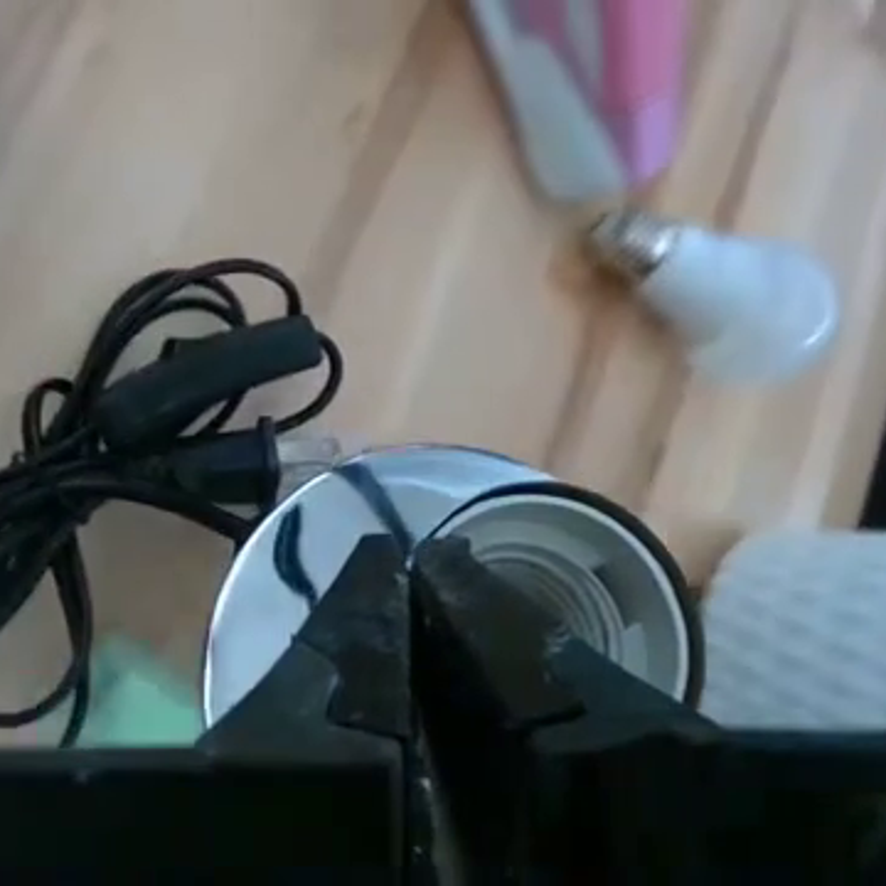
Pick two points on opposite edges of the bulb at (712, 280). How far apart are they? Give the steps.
True span: about 5.5 cm
Endpoints: (694, 366), (723, 234)
Apparent span = sqrt((723 - 694)^2 + (366 - 234)^2) = 135 px
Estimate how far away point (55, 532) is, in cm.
21.0
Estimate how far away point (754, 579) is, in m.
0.296
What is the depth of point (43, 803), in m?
0.036
